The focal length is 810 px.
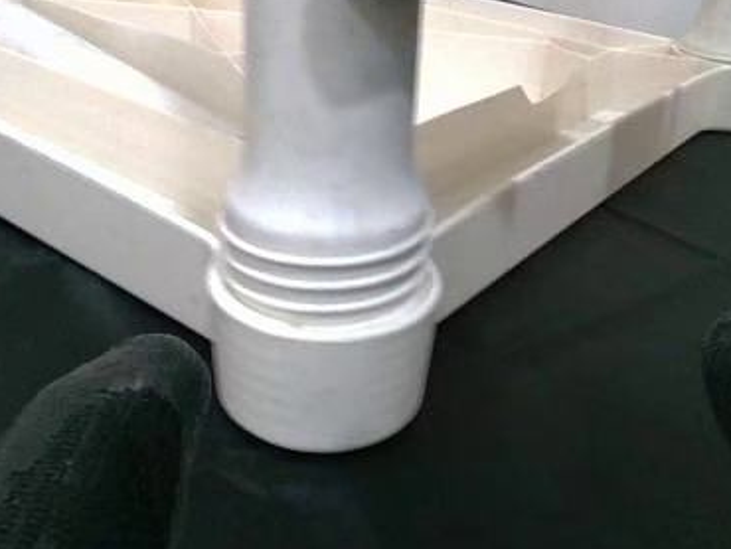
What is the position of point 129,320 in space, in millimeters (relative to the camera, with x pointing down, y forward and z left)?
(13, 238, 68)

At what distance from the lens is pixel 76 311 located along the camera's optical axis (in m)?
0.24

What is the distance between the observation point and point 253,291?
18.5cm

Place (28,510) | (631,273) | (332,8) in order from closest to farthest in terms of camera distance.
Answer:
(28,510) < (332,8) < (631,273)

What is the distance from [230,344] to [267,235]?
29 mm

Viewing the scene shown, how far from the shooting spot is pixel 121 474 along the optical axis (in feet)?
0.25

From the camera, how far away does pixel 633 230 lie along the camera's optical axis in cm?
32.1

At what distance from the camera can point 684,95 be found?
1.273 ft

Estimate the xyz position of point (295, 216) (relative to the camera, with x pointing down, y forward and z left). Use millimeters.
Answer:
(-13, 176, 15)

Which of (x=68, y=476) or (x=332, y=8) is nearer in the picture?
(x=68, y=476)

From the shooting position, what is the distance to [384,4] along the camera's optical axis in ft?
0.52

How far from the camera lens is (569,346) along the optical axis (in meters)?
0.24

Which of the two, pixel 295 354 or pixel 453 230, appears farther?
pixel 453 230

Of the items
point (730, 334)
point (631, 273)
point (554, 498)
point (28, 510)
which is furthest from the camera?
point (631, 273)

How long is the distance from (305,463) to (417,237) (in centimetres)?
6.0

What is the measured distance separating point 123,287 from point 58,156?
0.147 feet

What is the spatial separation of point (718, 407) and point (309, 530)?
10.5 cm

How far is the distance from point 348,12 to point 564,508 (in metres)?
0.12

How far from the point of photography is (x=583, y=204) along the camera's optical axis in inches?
12.50

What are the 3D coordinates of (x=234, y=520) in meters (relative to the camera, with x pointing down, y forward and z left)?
(0.053, 0.177, 0.028)

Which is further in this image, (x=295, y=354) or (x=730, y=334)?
(x=295, y=354)

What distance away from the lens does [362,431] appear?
0.639 feet

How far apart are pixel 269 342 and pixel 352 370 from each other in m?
0.02
